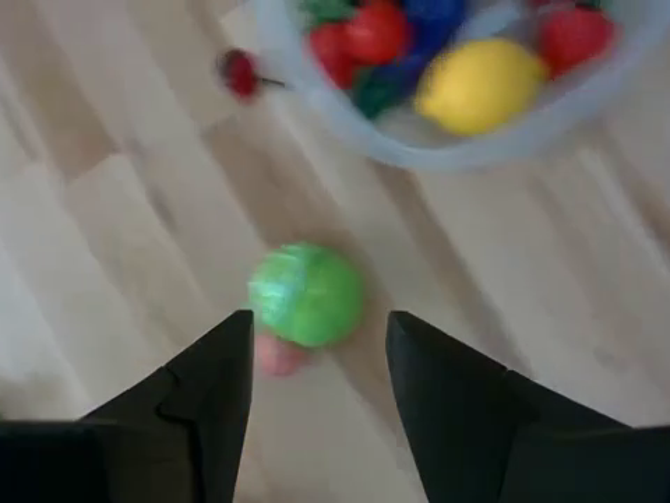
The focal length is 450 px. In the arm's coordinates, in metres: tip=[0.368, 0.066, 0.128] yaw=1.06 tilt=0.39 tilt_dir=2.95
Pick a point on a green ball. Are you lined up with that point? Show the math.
Green ball: at (306, 292)
Going straight down, the gripper lands at: (338, 301)
Offset right in the picture ≈ -0.014 m
Offset up in the picture ≈ 0.005 m
Picture right, in the arm's axes = (cos(yaw), sin(yaw)) = (cos(1.06), sin(1.06)) = (0.489, 0.872)
Picture up, in the arm's axes = (-sin(yaw), cos(yaw)) = (-0.872, 0.489)
Move = offset right × picture right + offset up × picture up = -0.014 × (0.489, 0.872) + 0.005 × (-0.872, 0.489) = (-0.011, -0.010) m
New position = tip + move = (0.368, 0.066) + (-0.011, -0.010) = (0.357, 0.056) m
Length of the move = √((-0.011)² + (-0.010)²) = 0.015 m
Lined up (within 0.02 m)? 0.015 < 0.02, so yes
